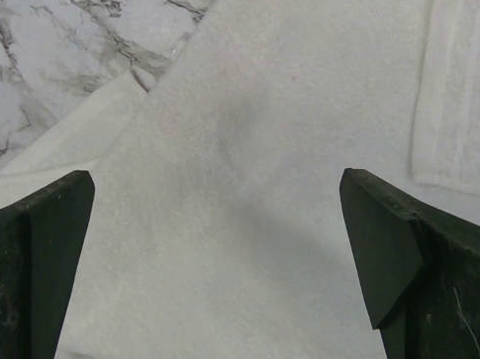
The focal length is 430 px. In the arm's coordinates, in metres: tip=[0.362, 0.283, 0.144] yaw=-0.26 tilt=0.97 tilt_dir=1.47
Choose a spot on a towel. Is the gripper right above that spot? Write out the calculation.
Towel: at (217, 270)
Spot straight below the gripper: (269, 167)
Error right in the picture ≈ -0.035 m
Error up in the picture ≈ -0.067 m
Picture right, in the arm's axes = (cos(yaw), sin(yaw)) = (cos(-0.26), sin(-0.26)) = (0.966, -0.257)
Picture up, in the arm's axes = (-sin(yaw), cos(yaw)) = (0.257, 0.966)
Move = error right · picture right + error up · picture up = -0.035 · (0.966, -0.257) + (-0.067) · (0.257, 0.966) = (-0.051, -0.056) m
New position = tip + move = (0.362, 0.283) + (-0.051, -0.056) = (0.311, 0.227) m
Distance to move = √((-0.051)² + (-0.056)²) = 0.076 m
Lined up (within 0.02 m)? 0.076 ≥ 0.02, so no
